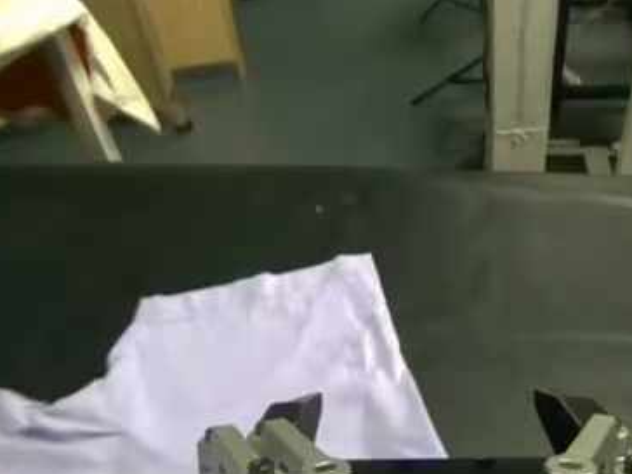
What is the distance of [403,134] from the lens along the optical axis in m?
2.133

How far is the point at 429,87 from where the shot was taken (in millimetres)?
2409

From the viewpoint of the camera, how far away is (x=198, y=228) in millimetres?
442

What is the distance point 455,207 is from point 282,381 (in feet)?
0.599

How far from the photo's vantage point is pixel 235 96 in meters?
2.582

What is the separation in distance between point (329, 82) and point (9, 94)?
4.988 feet

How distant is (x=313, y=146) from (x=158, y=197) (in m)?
1.701

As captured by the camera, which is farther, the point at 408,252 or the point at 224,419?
the point at 408,252

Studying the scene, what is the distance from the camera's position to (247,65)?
2855mm

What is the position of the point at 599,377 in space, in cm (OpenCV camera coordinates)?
(14.7, 7.3, 27.6)

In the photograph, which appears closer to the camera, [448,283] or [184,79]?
[448,283]

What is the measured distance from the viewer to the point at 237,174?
1.615 ft

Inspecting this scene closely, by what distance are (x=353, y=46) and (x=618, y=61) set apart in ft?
4.109

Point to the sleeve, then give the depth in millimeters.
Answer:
(285, 349), 327 millimeters

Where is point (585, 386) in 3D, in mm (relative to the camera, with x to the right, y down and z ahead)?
(139, 77, 274)

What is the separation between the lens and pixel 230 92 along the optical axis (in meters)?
2.621

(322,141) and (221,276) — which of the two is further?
(322,141)

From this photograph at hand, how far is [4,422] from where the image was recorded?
0.324 metres
